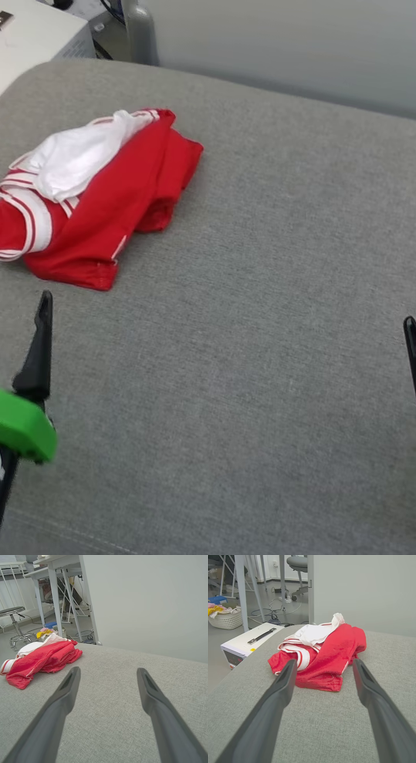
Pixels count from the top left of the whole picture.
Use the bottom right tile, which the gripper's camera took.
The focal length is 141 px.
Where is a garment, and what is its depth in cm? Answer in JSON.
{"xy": [326, 657], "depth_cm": 25.5}
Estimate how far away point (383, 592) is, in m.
0.587
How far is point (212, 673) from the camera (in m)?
0.825
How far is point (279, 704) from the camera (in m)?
0.073
